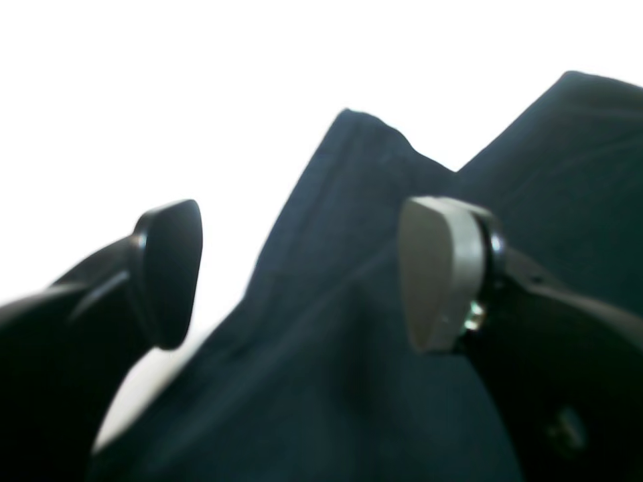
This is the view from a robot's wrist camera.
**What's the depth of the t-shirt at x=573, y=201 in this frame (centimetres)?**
19.4 cm

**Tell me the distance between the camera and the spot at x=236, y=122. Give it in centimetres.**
18.7 cm

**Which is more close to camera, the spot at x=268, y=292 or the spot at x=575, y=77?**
the spot at x=268, y=292

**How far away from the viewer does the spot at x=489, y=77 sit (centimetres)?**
22.2 cm

